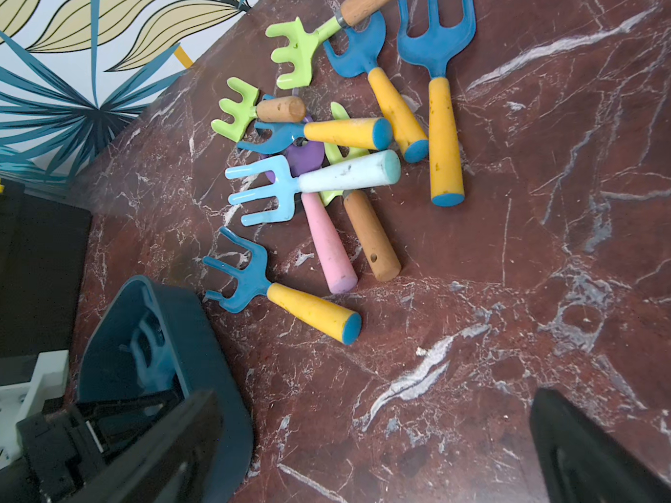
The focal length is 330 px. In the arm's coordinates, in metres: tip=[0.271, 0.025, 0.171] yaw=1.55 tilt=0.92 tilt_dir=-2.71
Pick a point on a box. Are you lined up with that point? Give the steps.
Box: at (197, 335)
Where the gripper would land if it went straight down: (491, 370)
Gap right in the picture: about -0.292 m
Gap up in the picture: about 0.021 m
Picture right, in the arm's axes = (cos(yaw), sin(yaw)) = (cos(1.55), sin(1.55)) = (0.021, 1.000)
Picture up, in the arm's axes = (-sin(yaw), cos(yaw)) = (-1.000, 0.021)
Move = gap right * picture right + gap up * picture up = -0.292 * (0.021, 1.000) + 0.021 * (-1.000, 0.021) = (-0.027, -0.292) m
New position = tip + move = (0.271, 0.025) + (-0.027, -0.292) = (0.244, -0.267) m
Length of the move = sqrt((-0.027)^2 + (-0.292)^2) = 0.293 m
Lined up (within 0.02 m)? 0.293 >= 0.02, so no
